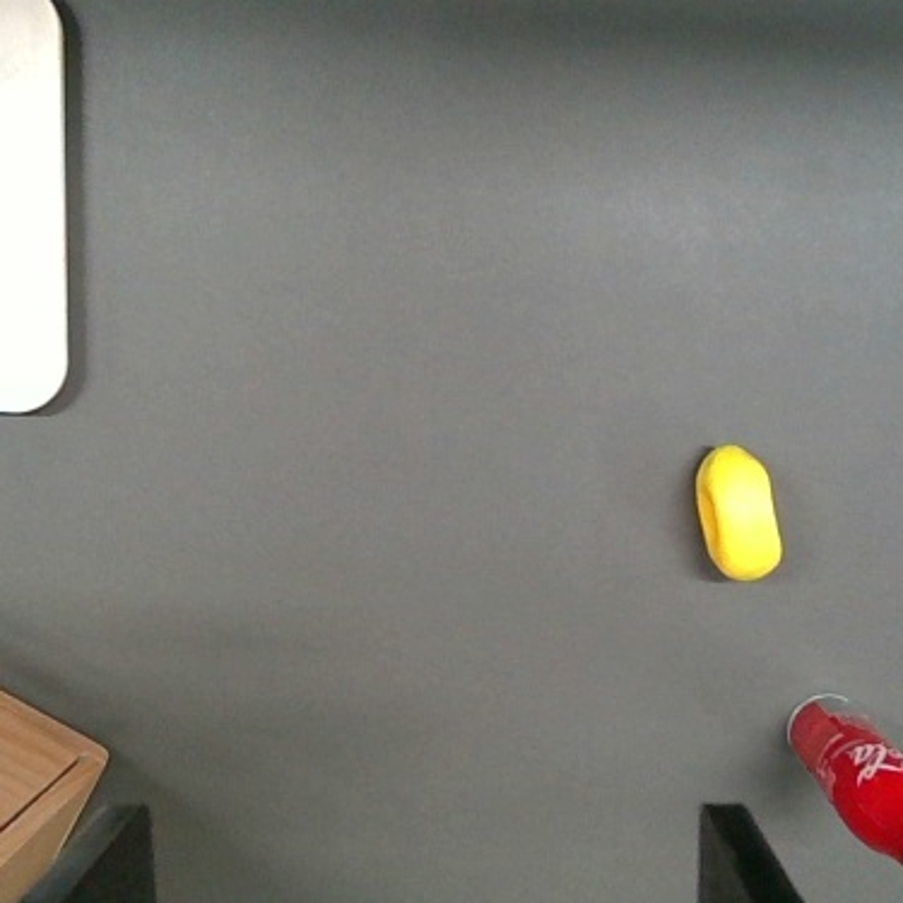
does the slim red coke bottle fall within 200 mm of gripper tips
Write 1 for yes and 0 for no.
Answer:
0
